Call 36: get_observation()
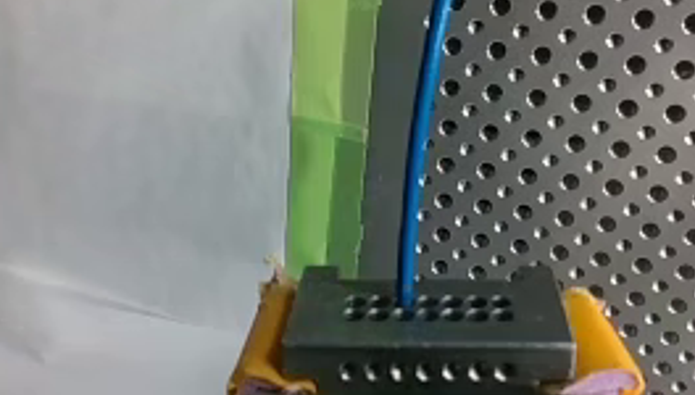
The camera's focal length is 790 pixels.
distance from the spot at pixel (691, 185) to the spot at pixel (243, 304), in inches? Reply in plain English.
Around 10.2 inches, point to point.
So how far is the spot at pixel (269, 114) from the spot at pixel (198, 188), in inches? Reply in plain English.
Roughly 2.8 inches in a straight line.
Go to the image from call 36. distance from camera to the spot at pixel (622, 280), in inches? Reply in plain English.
15.2 inches or so.
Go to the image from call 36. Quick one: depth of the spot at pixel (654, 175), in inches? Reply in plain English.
14.0 inches or so.
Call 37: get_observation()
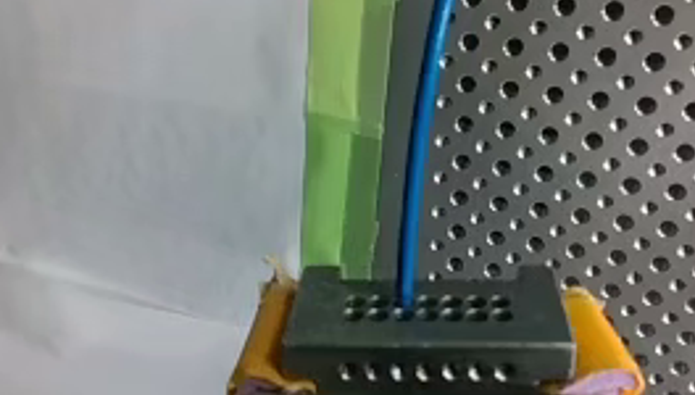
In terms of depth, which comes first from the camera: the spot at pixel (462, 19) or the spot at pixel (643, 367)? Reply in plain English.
It's the spot at pixel (462, 19).
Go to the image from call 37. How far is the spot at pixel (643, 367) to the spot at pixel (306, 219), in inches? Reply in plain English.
Looks like 7.7 inches.
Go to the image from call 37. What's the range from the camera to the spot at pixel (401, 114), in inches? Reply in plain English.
Looks like 15.0 inches.
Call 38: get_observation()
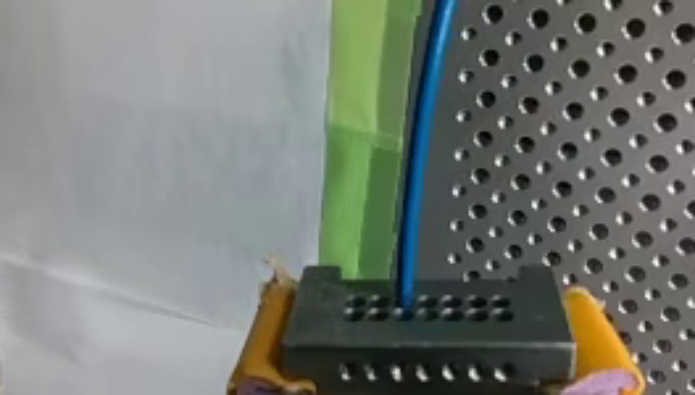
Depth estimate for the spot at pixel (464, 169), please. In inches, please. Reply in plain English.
The camera is 15.2 inches from the spot at pixel (464, 169).
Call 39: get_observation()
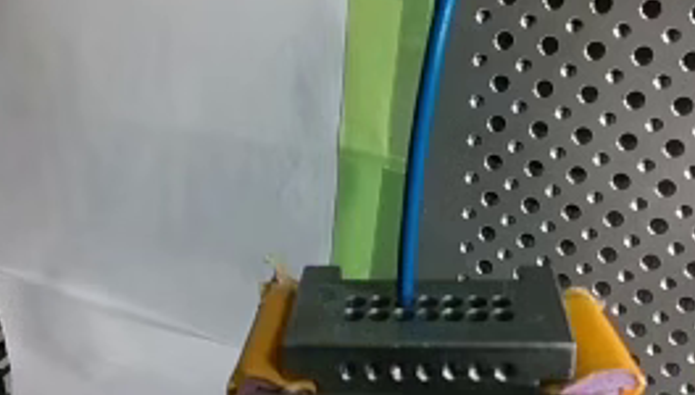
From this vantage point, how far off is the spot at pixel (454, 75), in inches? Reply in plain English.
The depth is 14.4 inches.
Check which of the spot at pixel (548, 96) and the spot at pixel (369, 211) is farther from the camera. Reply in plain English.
Probably the spot at pixel (369, 211).
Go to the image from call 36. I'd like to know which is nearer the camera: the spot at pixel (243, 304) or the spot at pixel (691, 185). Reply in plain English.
The spot at pixel (691, 185) is the nearer one.
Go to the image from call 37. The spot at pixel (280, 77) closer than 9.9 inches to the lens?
no
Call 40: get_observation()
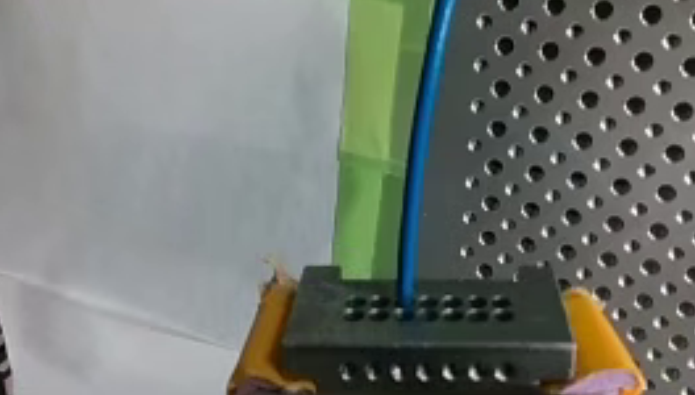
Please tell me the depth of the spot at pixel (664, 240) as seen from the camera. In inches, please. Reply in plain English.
Its depth is about 14.4 inches.
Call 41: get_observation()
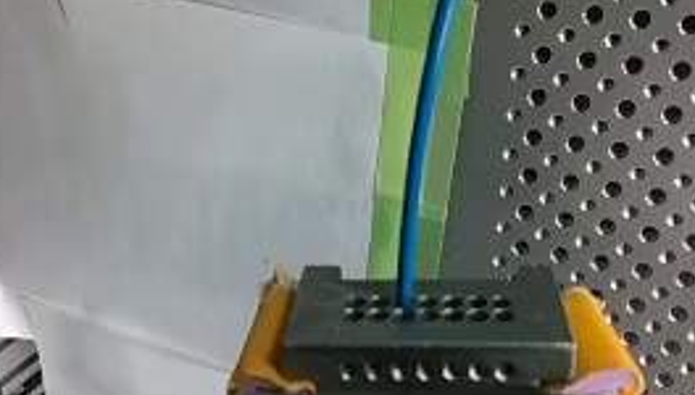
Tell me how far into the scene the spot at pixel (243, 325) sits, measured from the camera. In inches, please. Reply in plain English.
It's 20.0 inches away.
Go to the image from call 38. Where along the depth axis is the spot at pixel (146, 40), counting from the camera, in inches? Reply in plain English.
About 16.6 inches from the camera.
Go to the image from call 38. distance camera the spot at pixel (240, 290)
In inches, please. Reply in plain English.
I'd say 18.9 inches.
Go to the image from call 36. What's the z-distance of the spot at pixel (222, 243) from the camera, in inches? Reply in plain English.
Its depth is about 18.0 inches.
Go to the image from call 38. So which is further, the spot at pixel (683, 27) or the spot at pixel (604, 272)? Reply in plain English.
The spot at pixel (604, 272) is further away.
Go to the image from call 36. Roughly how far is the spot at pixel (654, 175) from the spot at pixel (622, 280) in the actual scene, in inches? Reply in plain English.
They're about 2.4 inches apart.
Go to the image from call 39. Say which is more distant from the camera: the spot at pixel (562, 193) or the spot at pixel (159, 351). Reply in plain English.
That's the spot at pixel (159, 351).
